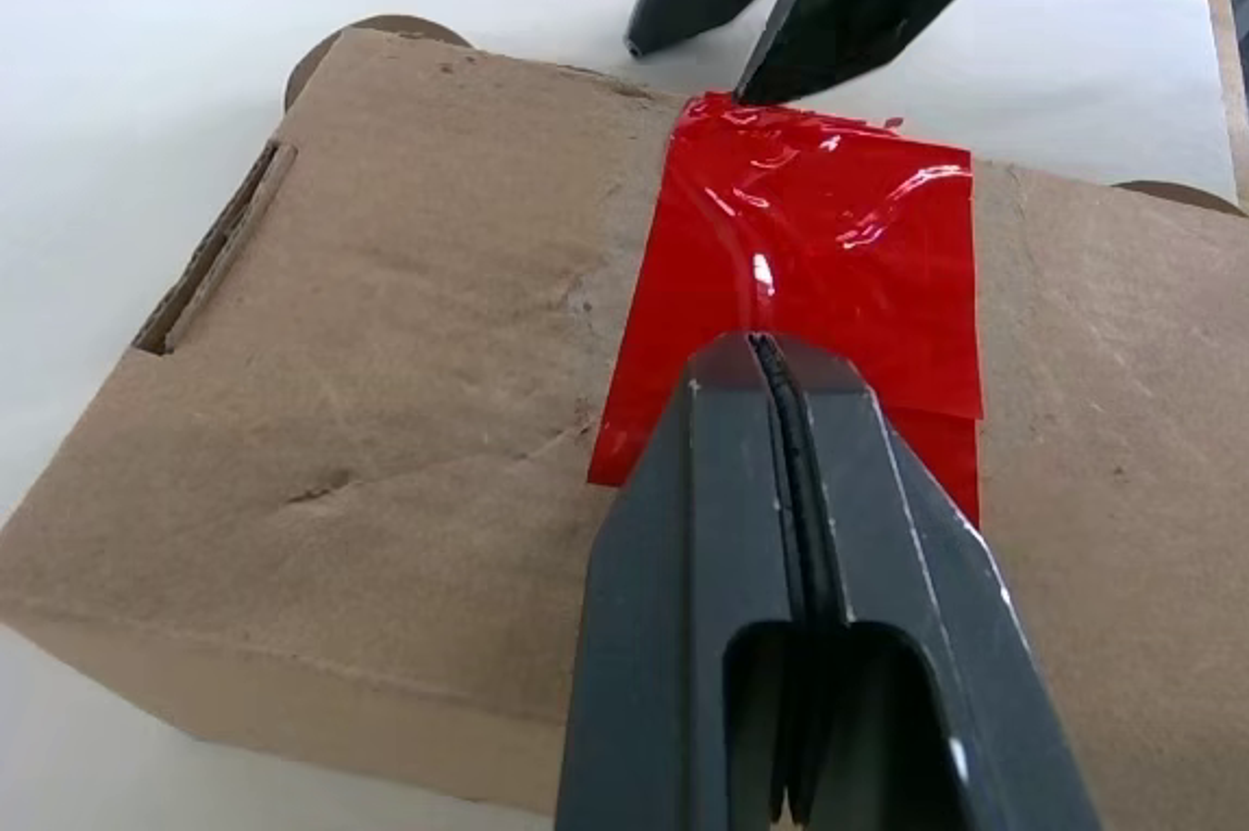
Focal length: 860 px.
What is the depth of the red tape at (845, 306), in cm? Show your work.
Actual size ≈ 4.4 cm
Edges: (637, 287), (974, 319)
Size in the image = √((974 - 637)² + (319 - 287)²) = 339 px
Distance from the camera = focal length × actual size / size in the image = 860 × 4.4 / 339 = 11.2 cm
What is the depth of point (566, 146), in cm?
13.2
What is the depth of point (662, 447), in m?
0.072
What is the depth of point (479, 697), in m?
0.083
